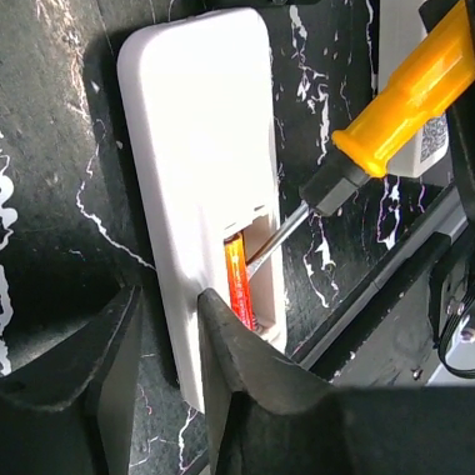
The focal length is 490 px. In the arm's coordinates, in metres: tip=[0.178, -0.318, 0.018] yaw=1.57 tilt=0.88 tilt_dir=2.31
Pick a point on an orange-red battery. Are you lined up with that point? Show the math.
Orange-red battery: at (235, 244)
Where the gripper would land if lowered straight down: (168, 299)
Error right in the picture ≈ 0.025 m
Error up in the picture ≈ 0.013 m
Picture right, in the arm's axes = (cos(yaw), sin(yaw)) = (cos(1.57), sin(1.57)) = (0.001, 1.000)
Picture up, in the arm's axes = (-sin(yaw), cos(yaw)) = (-1.000, 0.001)
Move = error right · picture right + error up · picture up = 0.025 · (0.001, 1.000) + 0.013 · (-1.000, 0.001) = (-0.013, 0.025) m
Target = tip + move = (0.178, -0.318) + (-0.013, 0.025) = (0.165, -0.293) m
Distance to move = √((-0.013)² + 0.025²) = 0.028 m
Lined up (within 0.02 m)? 0.028 ≥ 0.02, so no
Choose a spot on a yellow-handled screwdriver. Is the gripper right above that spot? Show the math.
Yellow-handled screwdriver: at (440, 69)
Where the gripper would land if lowered straight down: (168, 299)
Error right in the picture ≈ 0.052 m
Error up in the picture ≈ 0.068 m
Picture right, in the arm's axes = (cos(yaw), sin(yaw)) = (cos(1.57), sin(1.57)) = (0.001, 1.000)
Picture up, in the arm's axes = (-sin(yaw), cos(yaw)) = (-1.000, 0.001)
Move = error right · picture right + error up · picture up = 0.052 · (0.001, 1.000) + 0.068 · (-1.000, 0.001) = (-0.068, 0.052) m
Target = tip + move = (0.178, -0.318) + (-0.068, 0.052) = (0.110, -0.266) m
Distance to move = √((-0.068)² + 0.052²) = 0.086 m
Lined up (within 0.02 m)? 0.086 ≥ 0.02, so no
